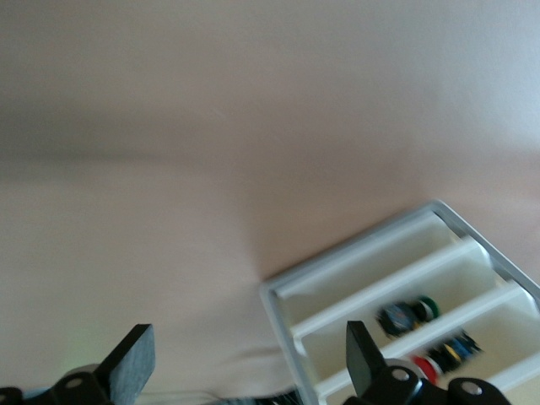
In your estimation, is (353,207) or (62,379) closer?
(62,379)

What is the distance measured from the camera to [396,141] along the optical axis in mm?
364

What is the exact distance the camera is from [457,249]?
0.391 m

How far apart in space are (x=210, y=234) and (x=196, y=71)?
0.588 ft

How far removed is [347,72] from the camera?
0.288 metres

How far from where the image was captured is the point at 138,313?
16.31 inches

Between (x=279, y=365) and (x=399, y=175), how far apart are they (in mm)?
495

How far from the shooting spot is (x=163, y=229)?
0.336 metres

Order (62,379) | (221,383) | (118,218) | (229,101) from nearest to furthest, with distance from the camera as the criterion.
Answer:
(62,379), (229,101), (118,218), (221,383)

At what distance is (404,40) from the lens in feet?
0.936

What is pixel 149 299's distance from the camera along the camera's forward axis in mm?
403

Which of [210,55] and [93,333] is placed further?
[93,333]

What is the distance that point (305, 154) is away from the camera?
33.4 cm

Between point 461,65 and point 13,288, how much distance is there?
0.500m

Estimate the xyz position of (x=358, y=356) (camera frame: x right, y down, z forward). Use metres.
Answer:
(0.034, 0.059, 0.127)

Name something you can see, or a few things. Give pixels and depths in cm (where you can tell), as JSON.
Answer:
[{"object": "red cap", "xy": [426, 365]}, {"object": "cabinet", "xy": [278, 295], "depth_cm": 44.8}]

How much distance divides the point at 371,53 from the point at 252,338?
474mm

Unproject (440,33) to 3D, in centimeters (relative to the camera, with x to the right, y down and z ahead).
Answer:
(15.2, -15.6, 29.3)
